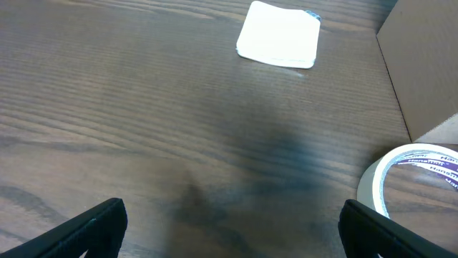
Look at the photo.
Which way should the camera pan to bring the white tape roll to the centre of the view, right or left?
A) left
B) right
B)
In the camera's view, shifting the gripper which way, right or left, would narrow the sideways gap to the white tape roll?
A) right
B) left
A)
